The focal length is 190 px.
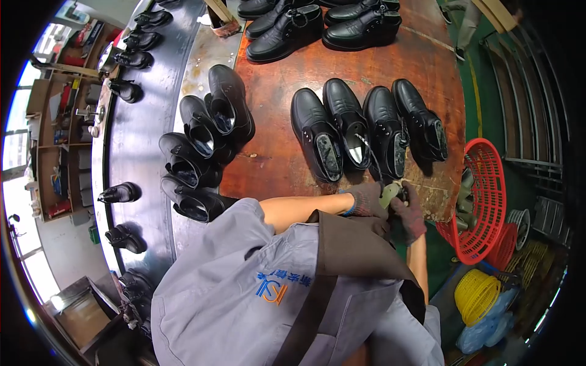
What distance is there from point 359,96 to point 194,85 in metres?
0.599

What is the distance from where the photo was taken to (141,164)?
2.262ft

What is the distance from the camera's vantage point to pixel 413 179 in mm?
545

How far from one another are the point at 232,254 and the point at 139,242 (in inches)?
38.66

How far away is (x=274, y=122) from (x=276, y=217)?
0.348 meters

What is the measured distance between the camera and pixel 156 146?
2.184 ft

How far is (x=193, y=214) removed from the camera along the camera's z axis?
544 mm

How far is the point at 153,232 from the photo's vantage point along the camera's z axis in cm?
73.4

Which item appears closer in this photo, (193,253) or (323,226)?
(193,253)

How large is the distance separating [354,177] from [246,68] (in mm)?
514

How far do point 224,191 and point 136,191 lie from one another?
564 mm

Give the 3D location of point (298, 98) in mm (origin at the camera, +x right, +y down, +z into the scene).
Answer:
(22, -255, 505)

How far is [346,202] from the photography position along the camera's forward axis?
37.0 centimetres

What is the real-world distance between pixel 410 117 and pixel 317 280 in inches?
20.94

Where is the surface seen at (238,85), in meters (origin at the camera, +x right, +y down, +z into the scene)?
(-0.164, -0.310, 0.504)

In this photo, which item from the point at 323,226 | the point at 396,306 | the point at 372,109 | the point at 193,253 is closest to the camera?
the point at 396,306

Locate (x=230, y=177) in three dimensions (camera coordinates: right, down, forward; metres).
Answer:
(-0.203, -0.028, 0.606)

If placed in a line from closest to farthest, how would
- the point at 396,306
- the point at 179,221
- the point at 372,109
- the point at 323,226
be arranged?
the point at 396,306 < the point at 323,226 < the point at 372,109 < the point at 179,221

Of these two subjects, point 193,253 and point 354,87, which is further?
point 354,87

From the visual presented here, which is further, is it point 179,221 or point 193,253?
point 179,221

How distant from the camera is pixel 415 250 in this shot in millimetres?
359

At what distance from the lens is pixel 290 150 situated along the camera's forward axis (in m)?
0.571

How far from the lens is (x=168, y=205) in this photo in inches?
27.49
